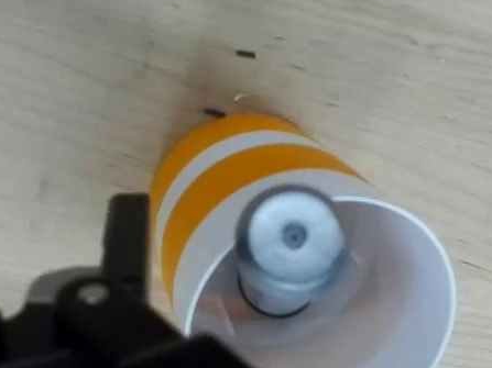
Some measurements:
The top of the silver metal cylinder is 0.130 m above the table.
